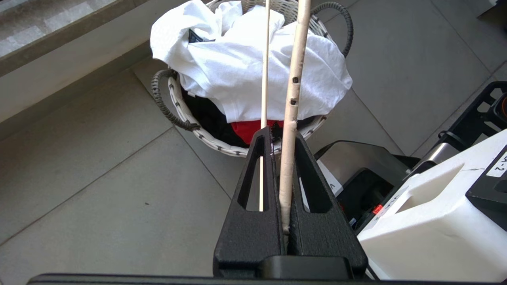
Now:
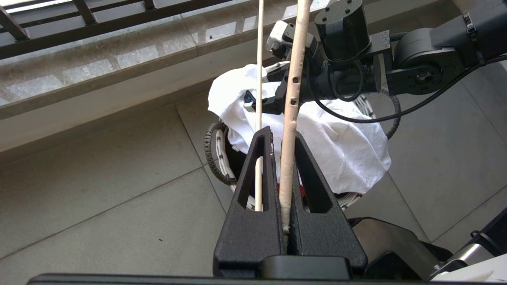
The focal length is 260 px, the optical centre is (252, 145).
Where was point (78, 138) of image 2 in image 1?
[36, 121]
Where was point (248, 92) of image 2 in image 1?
[190, 31]
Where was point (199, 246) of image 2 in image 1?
[186, 202]
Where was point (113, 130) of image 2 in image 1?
[72, 106]
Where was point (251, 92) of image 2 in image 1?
[194, 30]
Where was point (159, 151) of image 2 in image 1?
[126, 119]
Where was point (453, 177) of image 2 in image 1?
[424, 93]
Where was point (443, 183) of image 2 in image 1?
[414, 100]
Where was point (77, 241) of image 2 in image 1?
[64, 220]
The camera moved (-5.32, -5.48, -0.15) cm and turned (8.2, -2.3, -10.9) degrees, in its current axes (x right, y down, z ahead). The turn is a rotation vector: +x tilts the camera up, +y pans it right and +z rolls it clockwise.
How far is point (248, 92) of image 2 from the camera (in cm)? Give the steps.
Same point in image 1: (190, 31)
Lens distortion: small
Without the rotation = (190, 31) rotated by (-8.2, 2.3, 10.9) degrees = (222, 65)
Parallax in y = 65 − 92 = -27 px
Pixels from centre = 65 − 145 = -80 px
Depth = (focal length × move down − pixels from centre × move ahead) ÷ parallax = (260 × (-5.48) − (-80) × (-0.15)) ÷ (-27) = (-1424.8 − 12) ÷ (-27) = -1436.8 ÷ (-27) = 53.2 cm
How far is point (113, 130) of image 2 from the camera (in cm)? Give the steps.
Same point in image 1: (72, 106)
Lens distortion: small
Without the rotation = (72, 106) rotated by (-8.2, 2.3, 10.9) degrees = (97, 113)
Parallax in y = 113 − 130 = -17 px
Pixels from centre = 113 − 145 = -32 px
Depth = (focal length × move down − pixels from centre × move ahead) ÷ parallax = (260 × (-5.48) − (-32) × (-0.15)) ÷ (-17) = (-1424.8 − 4.8) ÷ (-17) = -1429.6 ÷ (-17) = 84.1 cm
